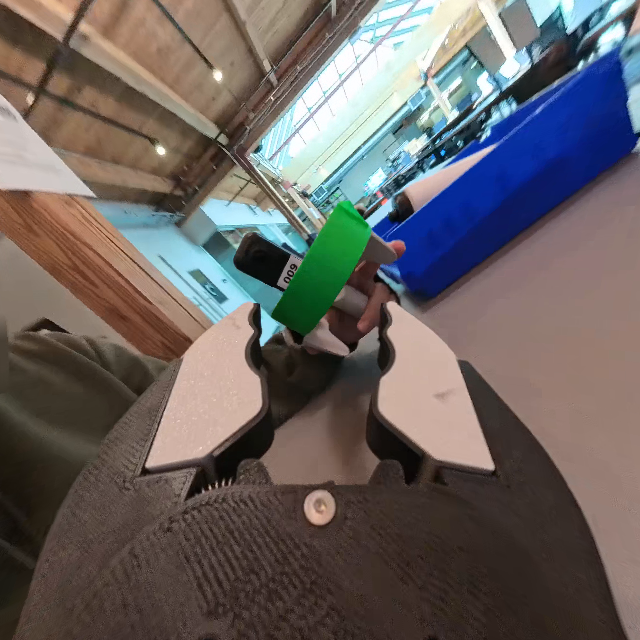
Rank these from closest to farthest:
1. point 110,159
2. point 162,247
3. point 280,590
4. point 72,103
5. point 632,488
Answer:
point 280,590, point 632,488, point 72,103, point 110,159, point 162,247

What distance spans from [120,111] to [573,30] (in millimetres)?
5521

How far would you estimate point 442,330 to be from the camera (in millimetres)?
279

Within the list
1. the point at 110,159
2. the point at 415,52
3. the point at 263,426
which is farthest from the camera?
the point at 415,52

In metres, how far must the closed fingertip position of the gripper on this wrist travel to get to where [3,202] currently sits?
1.11

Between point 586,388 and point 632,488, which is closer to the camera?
point 632,488

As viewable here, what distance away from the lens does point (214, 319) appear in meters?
4.45

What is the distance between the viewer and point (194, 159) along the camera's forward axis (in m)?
4.80

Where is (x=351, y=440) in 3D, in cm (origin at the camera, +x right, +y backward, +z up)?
(2.8, -24.4, -10.9)

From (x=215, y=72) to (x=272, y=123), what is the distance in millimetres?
1376

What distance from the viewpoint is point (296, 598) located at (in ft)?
0.13

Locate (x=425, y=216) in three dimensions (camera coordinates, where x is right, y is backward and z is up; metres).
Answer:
(0.120, -0.305, 0.118)

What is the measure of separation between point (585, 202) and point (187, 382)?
40.1 centimetres

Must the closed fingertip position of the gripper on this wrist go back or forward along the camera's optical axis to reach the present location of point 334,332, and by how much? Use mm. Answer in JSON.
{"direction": "forward", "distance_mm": 149}

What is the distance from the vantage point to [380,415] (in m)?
0.07

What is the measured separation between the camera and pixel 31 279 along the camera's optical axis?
2.23m

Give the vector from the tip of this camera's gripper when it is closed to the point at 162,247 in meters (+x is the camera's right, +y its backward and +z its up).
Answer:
(-2.598, -4.284, 1.183)

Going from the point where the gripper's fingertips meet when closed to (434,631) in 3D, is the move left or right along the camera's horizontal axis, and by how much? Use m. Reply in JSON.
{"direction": "right", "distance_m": 0.016}

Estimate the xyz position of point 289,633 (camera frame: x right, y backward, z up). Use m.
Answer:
(-0.004, -0.037, -0.043)

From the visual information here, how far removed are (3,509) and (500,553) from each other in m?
0.40

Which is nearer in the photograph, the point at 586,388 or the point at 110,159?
the point at 586,388

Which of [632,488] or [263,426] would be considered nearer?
[263,426]

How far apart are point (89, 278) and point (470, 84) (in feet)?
22.00

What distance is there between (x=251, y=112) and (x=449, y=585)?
231.46 inches

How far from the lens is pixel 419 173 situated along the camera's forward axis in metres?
4.95

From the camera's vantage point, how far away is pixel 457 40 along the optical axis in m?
4.84

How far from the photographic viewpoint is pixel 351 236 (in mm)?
147
